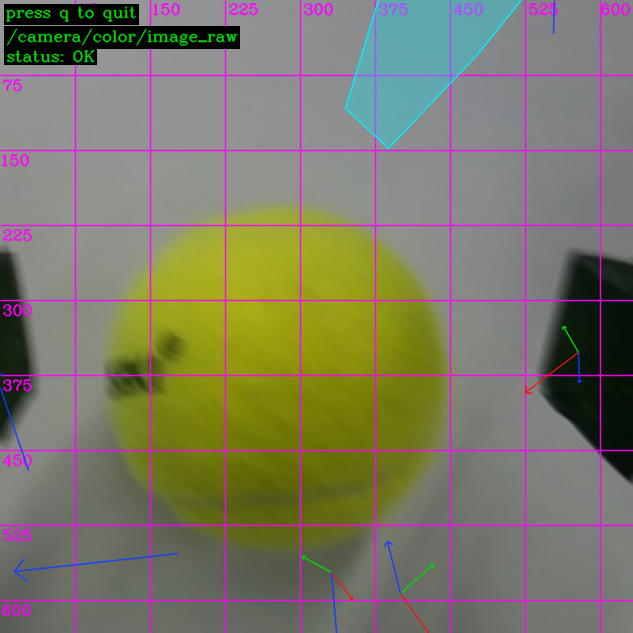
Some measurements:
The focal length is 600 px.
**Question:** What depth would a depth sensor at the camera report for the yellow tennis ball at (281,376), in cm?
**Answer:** 9.0

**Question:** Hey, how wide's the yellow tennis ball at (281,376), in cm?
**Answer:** 5.9

